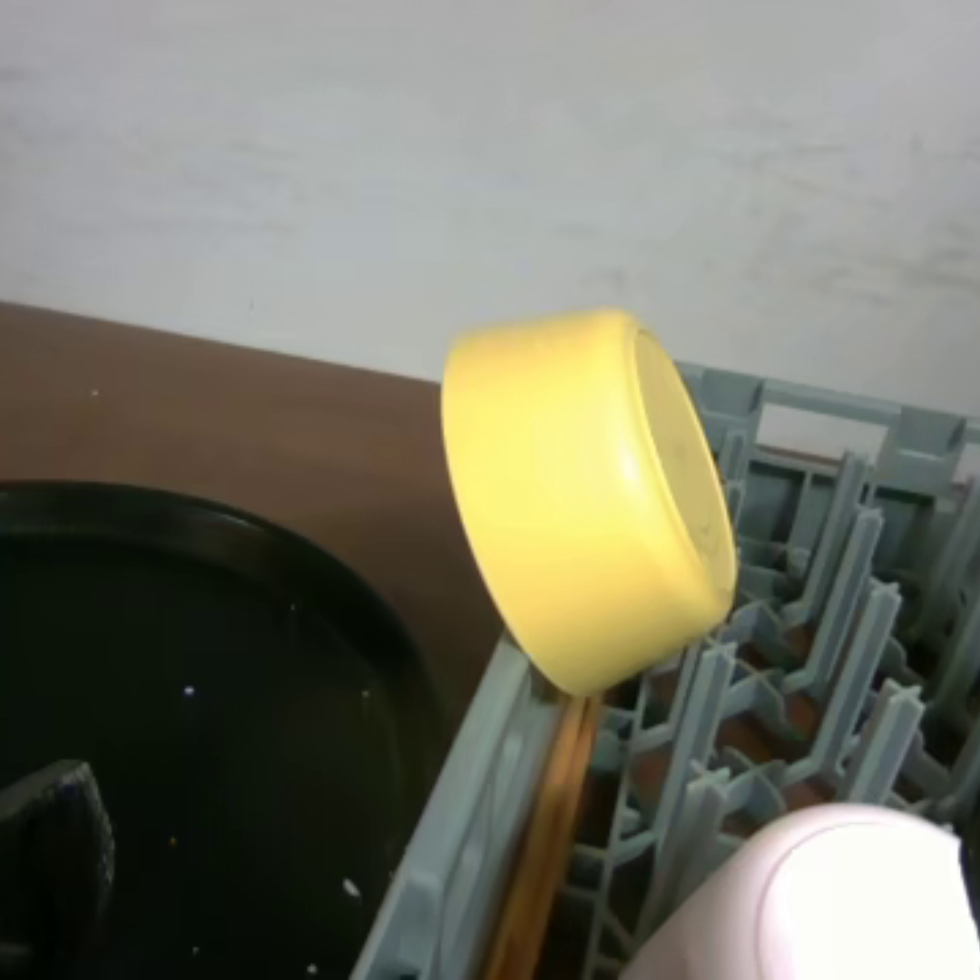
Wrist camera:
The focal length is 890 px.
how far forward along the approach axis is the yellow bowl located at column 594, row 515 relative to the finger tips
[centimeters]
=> ~11.0cm.
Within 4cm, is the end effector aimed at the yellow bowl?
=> Yes.
